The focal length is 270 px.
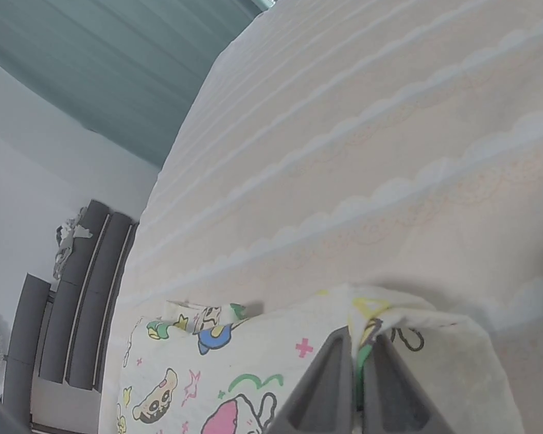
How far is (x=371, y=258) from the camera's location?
133 millimetres

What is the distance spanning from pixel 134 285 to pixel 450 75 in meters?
0.549

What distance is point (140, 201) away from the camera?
2.060 metres

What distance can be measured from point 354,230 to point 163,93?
1.985 m

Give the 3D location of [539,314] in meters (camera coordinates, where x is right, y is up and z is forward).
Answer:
(0.094, -0.040, 0.062)

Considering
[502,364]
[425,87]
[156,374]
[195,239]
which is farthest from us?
[195,239]

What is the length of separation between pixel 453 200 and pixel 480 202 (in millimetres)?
14

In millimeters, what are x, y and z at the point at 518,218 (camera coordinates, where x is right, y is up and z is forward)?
(102, -3, 80)

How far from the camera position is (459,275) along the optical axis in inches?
3.68

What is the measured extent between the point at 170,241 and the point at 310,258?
0.288m

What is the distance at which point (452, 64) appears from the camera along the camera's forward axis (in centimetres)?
13.6

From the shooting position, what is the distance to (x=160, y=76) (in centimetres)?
163.0

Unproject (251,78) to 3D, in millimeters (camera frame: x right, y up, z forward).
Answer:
(-48, 260, 477)

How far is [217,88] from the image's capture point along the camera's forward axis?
27.14 inches

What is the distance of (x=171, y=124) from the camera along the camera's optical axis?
199.0 cm

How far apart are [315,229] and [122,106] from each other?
214.3 centimetres

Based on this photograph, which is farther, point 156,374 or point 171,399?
point 156,374

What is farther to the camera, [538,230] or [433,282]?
[433,282]

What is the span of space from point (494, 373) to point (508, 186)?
0.081 m

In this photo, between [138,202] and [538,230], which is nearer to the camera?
[538,230]

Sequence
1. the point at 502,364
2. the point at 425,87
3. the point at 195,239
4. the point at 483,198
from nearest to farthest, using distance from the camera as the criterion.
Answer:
the point at 502,364, the point at 483,198, the point at 425,87, the point at 195,239

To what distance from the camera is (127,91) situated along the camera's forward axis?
1.713 metres

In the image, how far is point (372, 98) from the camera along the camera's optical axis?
0.186 m
